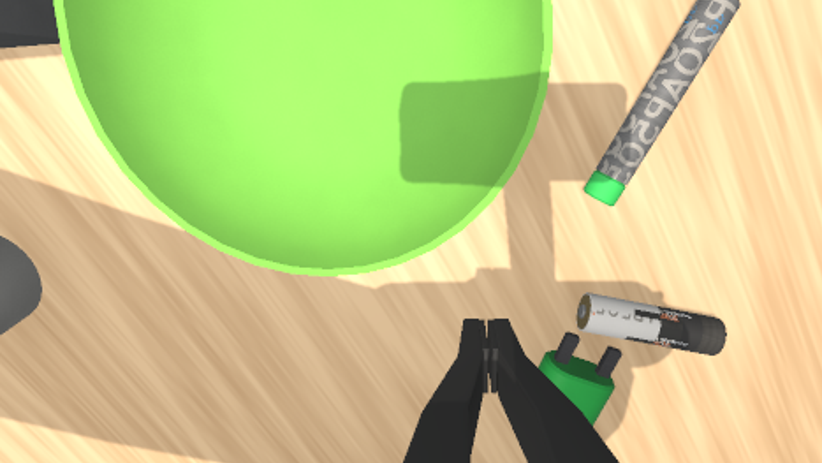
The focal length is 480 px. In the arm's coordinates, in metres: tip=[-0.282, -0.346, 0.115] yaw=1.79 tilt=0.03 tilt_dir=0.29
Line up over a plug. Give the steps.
Plug: at (581, 375)
Spot straight below the gripper: (472, 246)
Gap right in the image ≈ 0.050 m
Gap up in the image ≈ -0.057 m
Image right, in the arm's axes = (cos(yaw), sin(yaw)) = (cos(1.79), sin(1.79)) = (-0.217, 0.976)
Image up, in the arm's axes = (-sin(yaw), cos(yaw)) = (-0.976, -0.217)
Move = gap right × image right + gap up × image up = 0.050 × (-0.217, 0.976) + (-0.057) × (-0.976, -0.217) = (0.045, 0.061) m
New position = tip + move = (-0.282, -0.346) + (0.045, 0.061) = (-0.237, -0.285) m
Length of the move = √(0.045² + 0.061²) = 0.076 m
Lined up to begin with (within 0.02 m)? 0.076 ≥ 0.02, so no
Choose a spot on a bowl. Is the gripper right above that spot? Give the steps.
Bowl: at (308, 73)
Spot straight below the gripper: (472, 246)
Gap right in the image ≈ -0.067 m
Gap up in the image ≈ 0.076 m
Image right, in the arm's axes = (cos(yaw), sin(yaw)) = (cos(1.79), sin(1.79)) = (-0.217, 0.976)
Image up, in the arm's axes = (-sin(yaw), cos(yaw)) = (-0.976, -0.217)
Move = gap right × image right + gap up × image up = -0.067 × (-0.217, 0.976) + 0.076 × (-0.976, -0.217) = (-0.060, -0.082) m
New position = tip + move = (-0.282, -0.346) + (-0.060, -0.082) = (-0.342, -0.428) m
Length of the move = √((-0.060)² + (-0.082)²) = 0.102 m
Lined up (within 0.02 m)? 0.102 ≥ 0.02, so no
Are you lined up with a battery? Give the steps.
Battery: at (650, 324)
Spot straight below the gripper: (472, 246)
Gap right in the image ≈ 0.079 m
Gap up in the image ≈ -0.032 m
Image right, in the arm's axes = (cos(yaw), sin(yaw)) = (cos(1.79), sin(1.79)) = (-0.217, 0.976)
Image up, in the arm's axes = (-sin(yaw), cos(yaw)) = (-0.976, -0.217)
Move = gap right × image right + gap up × image up = 0.079 × (-0.217, 0.976) + (-0.032) × (-0.976, -0.217) = (0.014, 0.084) m
New position = tip + move = (-0.282, -0.346) + (0.014, 0.084) = (-0.268, -0.262) m
Length of the move = √(0.014² + 0.084²) = 0.085 m
Lined up (within 0.02 m)? 0.085 ≥ 0.02, so no
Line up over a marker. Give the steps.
Marker: at (669, 81)
Spot straight below the gripper: (472, 246)
Gap right in the image ≈ 0.074 m
Gap up in the image ≈ 0.072 m
Image right, in the arm's axes = (cos(yaw), sin(yaw)) = (cos(1.79), sin(1.79)) = (-0.217, 0.976)
Image up, in the arm's axes = (-sin(yaw), cos(yaw)) = (-0.976, -0.217)
Move = gap right × image right + gap up × image up = 0.074 × (-0.217, 0.976) + 0.072 × (-0.976, -0.217) = (-0.086, 0.057) m
New position = tip + move = (-0.282, -0.346) + (-0.086, 0.057) = (-0.368, -0.289) m
Length of the move = √((-0.086)² + 0.057²) = 0.103 m
Lined up to begin with (within 0.02 m)? 0.103 ≥ 0.02, so no
